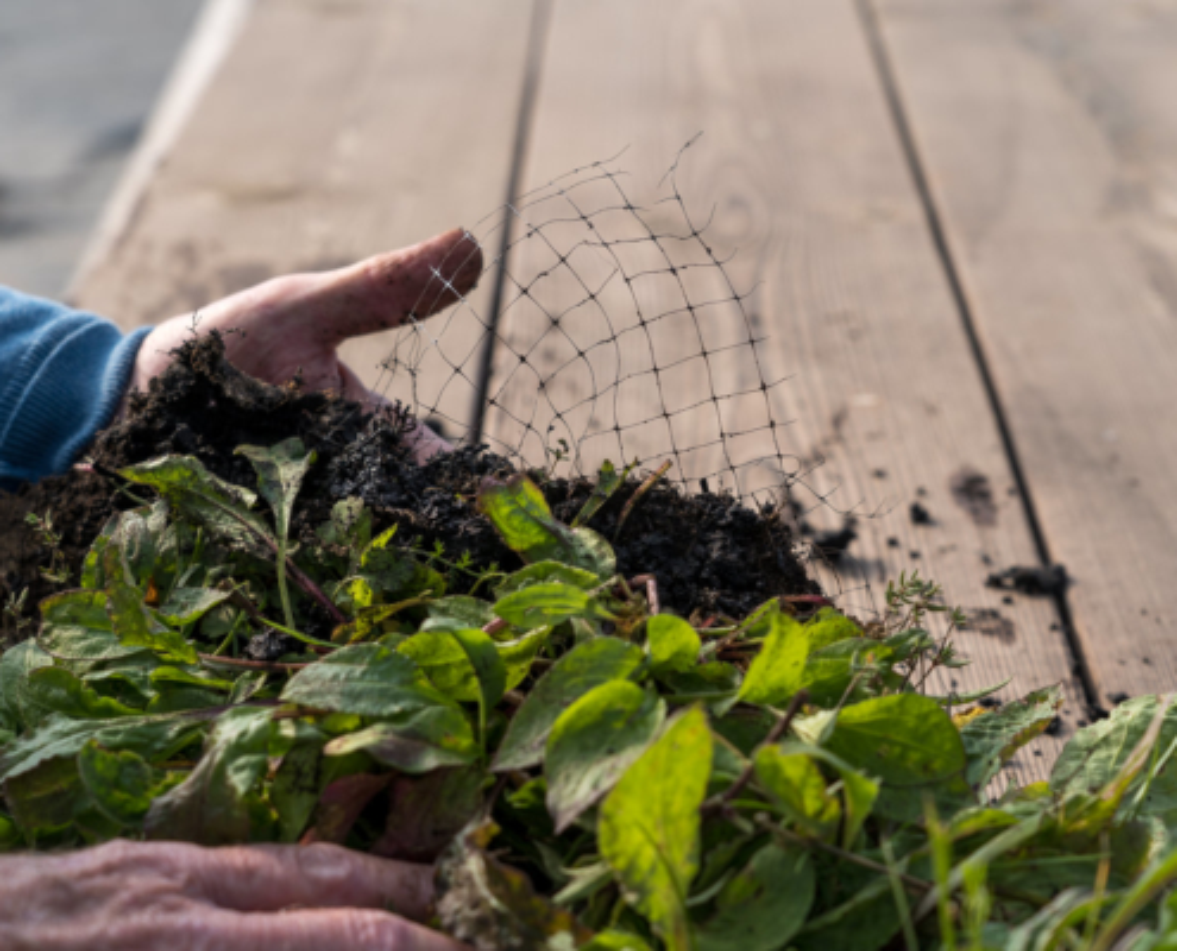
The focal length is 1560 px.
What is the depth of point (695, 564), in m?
0.46
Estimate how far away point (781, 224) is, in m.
0.78
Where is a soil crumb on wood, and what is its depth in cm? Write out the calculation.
Pixel: (1030, 578)
Opposite edges: (985, 581), (1066, 578)
Apparent span = √((1066 − 985)² + (581 − 578)²) = 81 px
True span ≈ 2.9 cm
Distance = focal length × true span / apparent span = 1560 × 2.9 / 81 = 55.9 cm
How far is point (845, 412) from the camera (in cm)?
65.3
